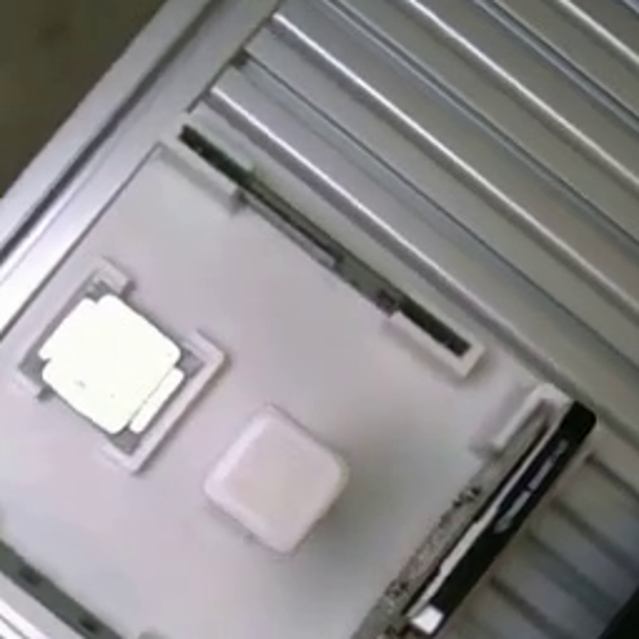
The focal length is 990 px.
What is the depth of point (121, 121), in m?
0.403
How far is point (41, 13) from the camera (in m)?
1.299
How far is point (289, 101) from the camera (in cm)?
40.3
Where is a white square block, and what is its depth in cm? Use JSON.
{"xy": [279, 477], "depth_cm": 24.1}
